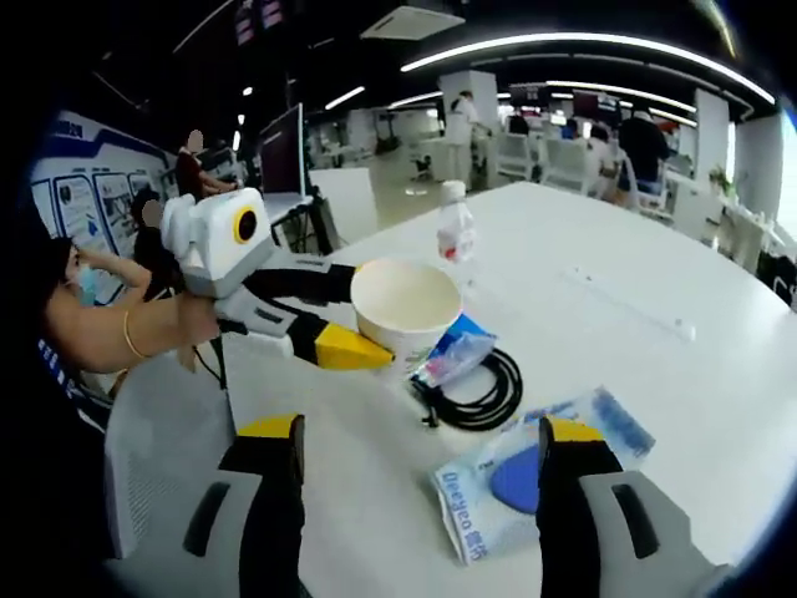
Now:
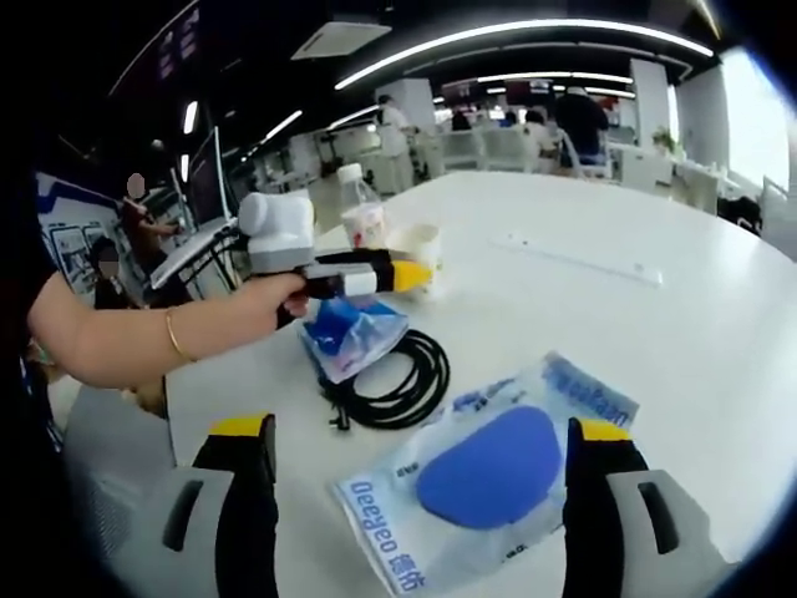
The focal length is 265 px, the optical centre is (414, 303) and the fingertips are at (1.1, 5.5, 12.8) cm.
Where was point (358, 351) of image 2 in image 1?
[453, 362]
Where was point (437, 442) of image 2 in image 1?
[510, 446]
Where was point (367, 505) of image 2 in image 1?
[454, 491]
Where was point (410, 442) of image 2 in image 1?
[490, 444]
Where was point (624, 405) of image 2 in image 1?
[645, 439]
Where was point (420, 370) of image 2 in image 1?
[500, 385]
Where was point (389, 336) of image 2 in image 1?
[479, 353]
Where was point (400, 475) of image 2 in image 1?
[480, 469]
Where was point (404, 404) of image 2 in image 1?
[484, 411]
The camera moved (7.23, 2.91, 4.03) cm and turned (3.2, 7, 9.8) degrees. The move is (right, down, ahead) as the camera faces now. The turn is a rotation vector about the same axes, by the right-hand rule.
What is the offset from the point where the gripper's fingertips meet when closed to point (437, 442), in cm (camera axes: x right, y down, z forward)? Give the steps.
Same point in image 1: (510, 446)
Lens distortion: too large to triangulate
Depth by eye ≈ 18.2 cm
Right of the camera ≈ 1.8 cm
Down from the camera ≈ 10.7 cm
Offset = (right, down, depth) − fingertips = (1.8, 10.7, 18.2) − (1.1, 5.5, 12.8) = (0.7, 5.2, 5.4) cm
Between the fingers? no
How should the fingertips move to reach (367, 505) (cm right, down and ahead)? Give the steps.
Same point in image 1: (454, 491)
Lens distortion: too large to triangulate
Depth by eye ≈ 13.7 cm
Right of the camera ≈ -3.1 cm
Down from the camera ≈ 13.5 cm
Offset = (right, down, depth) − fingertips = (-3.1, 13.5, 13.7) − (1.1, 5.5, 12.8) = (-4.2, 8.0, 0.9) cm
Between the fingers? no
